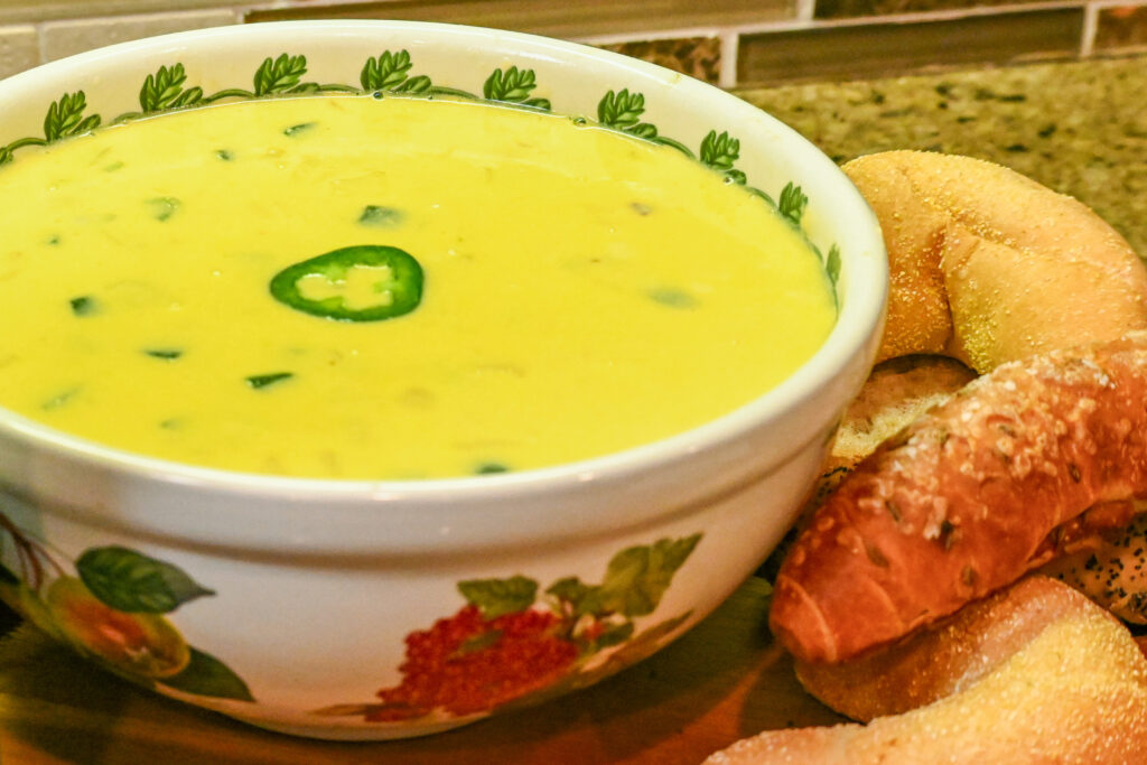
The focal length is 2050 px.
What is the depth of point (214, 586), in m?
0.415
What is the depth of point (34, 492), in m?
0.412
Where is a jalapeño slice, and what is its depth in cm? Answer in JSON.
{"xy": [352, 283], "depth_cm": 50.3}
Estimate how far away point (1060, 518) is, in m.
0.512
